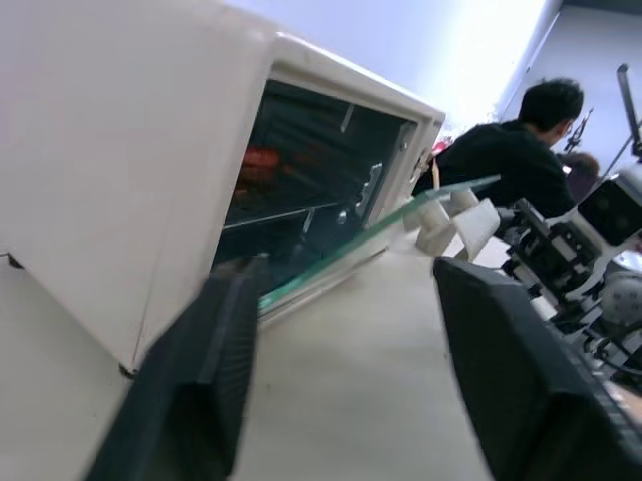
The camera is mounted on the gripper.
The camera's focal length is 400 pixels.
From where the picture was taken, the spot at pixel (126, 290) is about 19.3 cm away.
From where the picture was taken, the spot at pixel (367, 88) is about 23.1 cm away.
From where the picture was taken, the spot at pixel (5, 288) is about 25.6 cm away.
